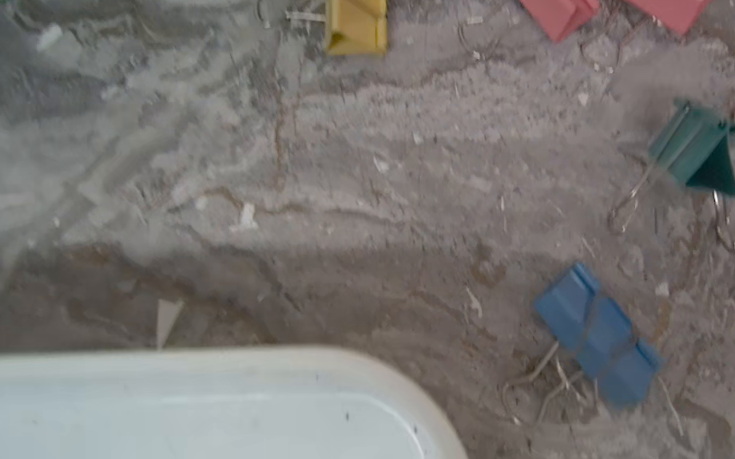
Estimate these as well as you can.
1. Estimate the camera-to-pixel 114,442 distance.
The depth of pixel 114,442 is 235 mm.
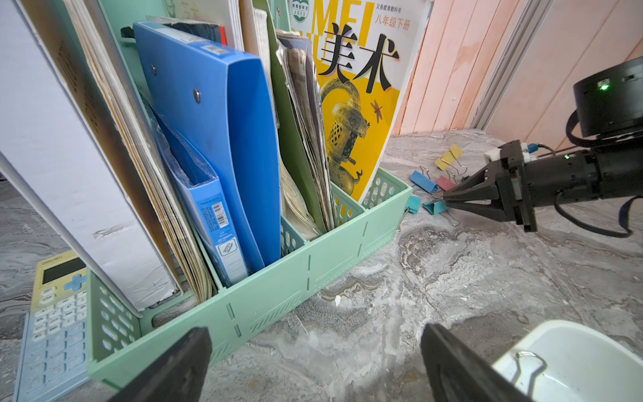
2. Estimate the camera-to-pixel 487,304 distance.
The depth of pixel 487,304 is 272 mm.
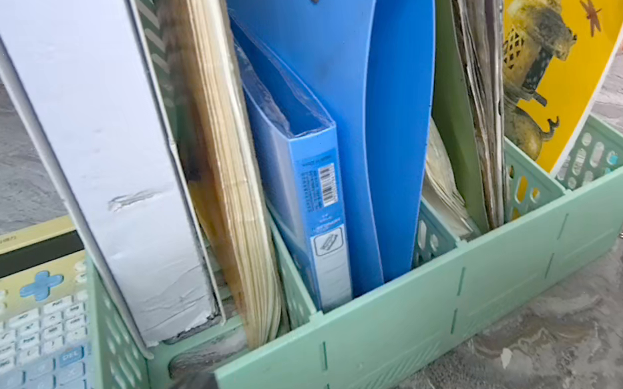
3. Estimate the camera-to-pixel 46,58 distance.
The depth of pixel 46,58 is 187 mm.
